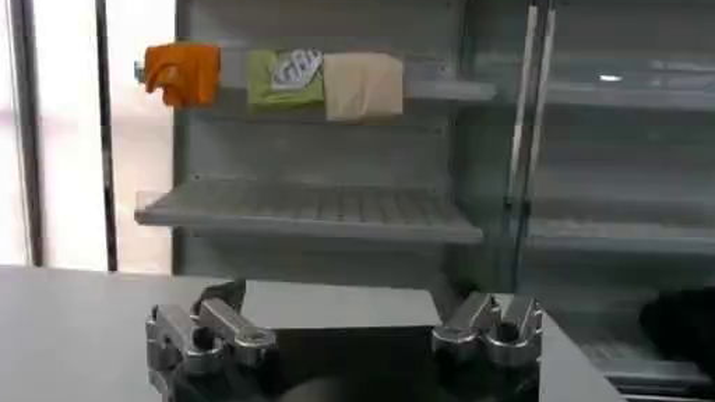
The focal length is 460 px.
### How wide should I open the fingers to get around the fabric @ <182, 64>? Measure in centimeters.
Roughly 18.4 centimetres.

### Tell me the distance from the viewpoint to the fabric @ <182, 64>. Measure in centimeters.
111.5 centimetres from the camera.

